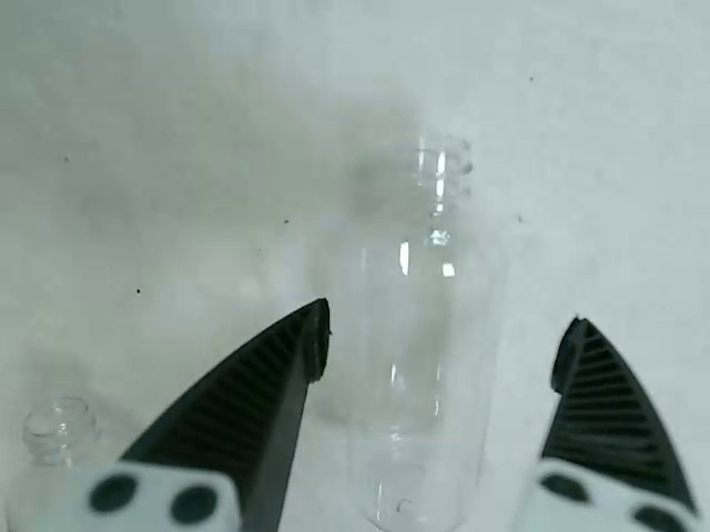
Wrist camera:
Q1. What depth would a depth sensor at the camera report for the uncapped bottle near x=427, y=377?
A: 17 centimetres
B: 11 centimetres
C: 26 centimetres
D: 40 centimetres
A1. A: 17 centimetres

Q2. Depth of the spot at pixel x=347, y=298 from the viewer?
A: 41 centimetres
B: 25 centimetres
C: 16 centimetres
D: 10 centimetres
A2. C: 16 centimetres

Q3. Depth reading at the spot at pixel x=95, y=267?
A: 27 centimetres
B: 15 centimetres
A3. B: 15 centimetres

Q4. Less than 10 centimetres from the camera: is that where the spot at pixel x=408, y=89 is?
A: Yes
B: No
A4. B: No

